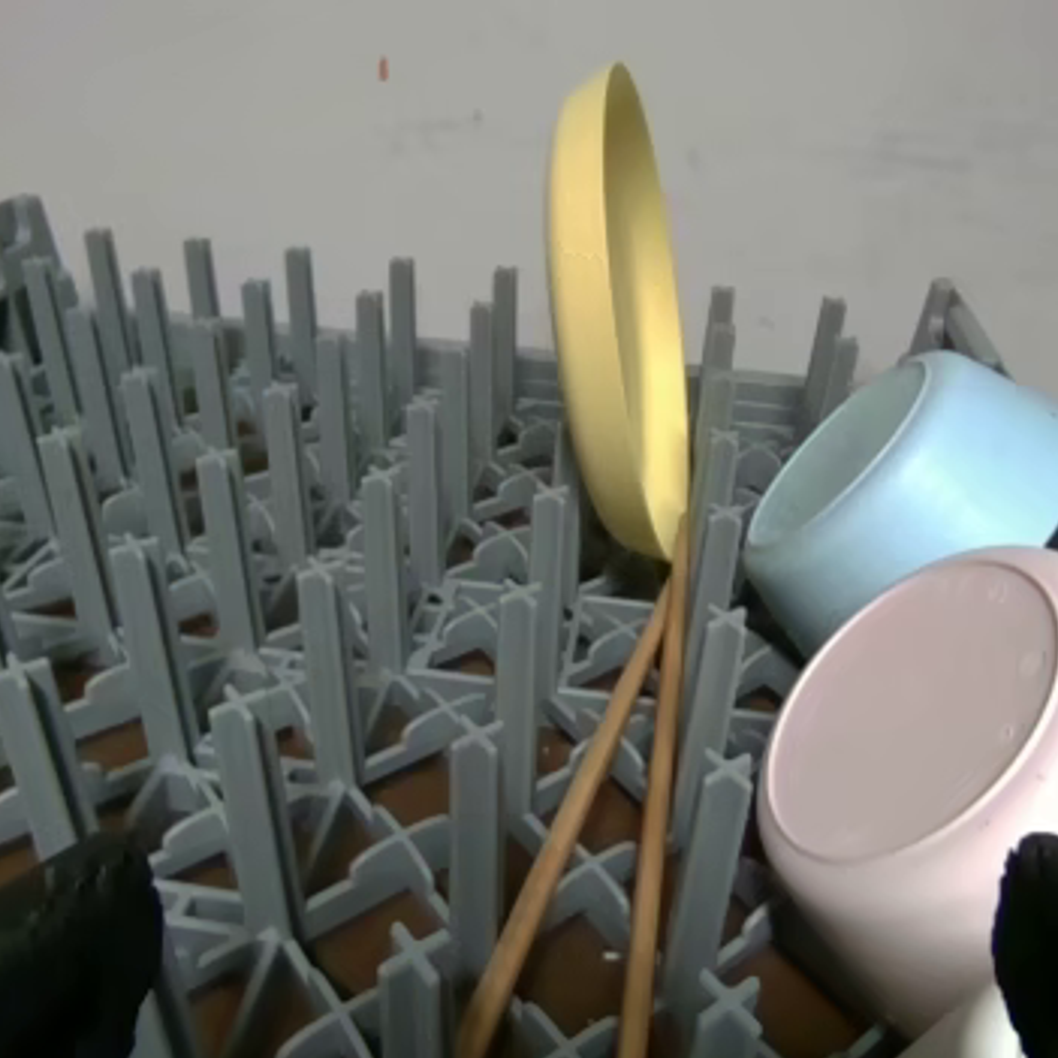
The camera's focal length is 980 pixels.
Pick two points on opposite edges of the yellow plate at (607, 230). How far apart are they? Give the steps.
Real size ≈ 15.7 cm
Edge pixels: (590, 79), (641, 550)
Size in the image = sqrt((641 - 590)^2 + (550 - 79)^2) = 474 px
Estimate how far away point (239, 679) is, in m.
0.333
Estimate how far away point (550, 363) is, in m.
0.551
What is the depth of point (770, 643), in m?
0.359
